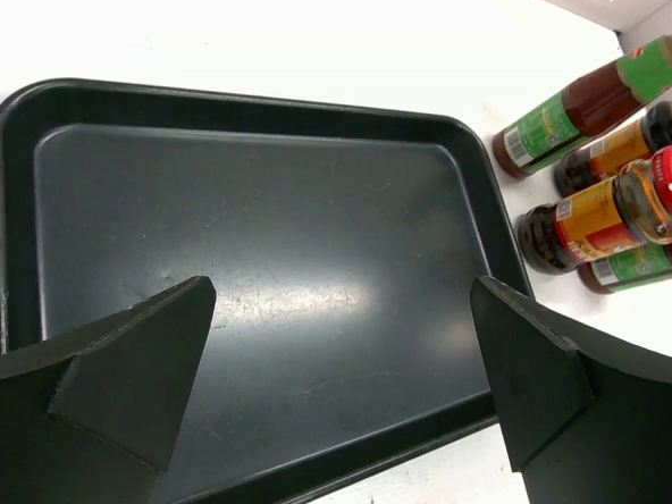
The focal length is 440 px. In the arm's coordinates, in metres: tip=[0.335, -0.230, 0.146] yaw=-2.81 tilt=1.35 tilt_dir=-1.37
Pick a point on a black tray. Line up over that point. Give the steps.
Black tray: pixel (342, 226)
Going straight down, the gripper lands at: (234, 350)
Error right in the picture ≈ 0.066 m
Error up in the picture ≈ 0.094 m
Picture right, in the arm's axes = (cos(yaw), sin(yaw)) = (cos(-2.81), sin(-2.81)) = (-0.946, -0.326)
Picture up, in the arm's axes = (-sin(yaw), cos(yaw)) = (0.326, -0.946)
Move = error right × picture right + error up × picture up = 0.066 × (-0.946, -0.326) + 0.094 × (0.326, -0.946) = (-0.032, -0.110) m
Target = tip + move = (0.335, -0.230) + (-0.032, -0.110) = (0.303, -0.340) m
Distance to move = √((-0.032)² + (-0.110)²) = 0.115 m
Lined up already (within 0.02 m)? 0.115 ≥ 0.02, so no
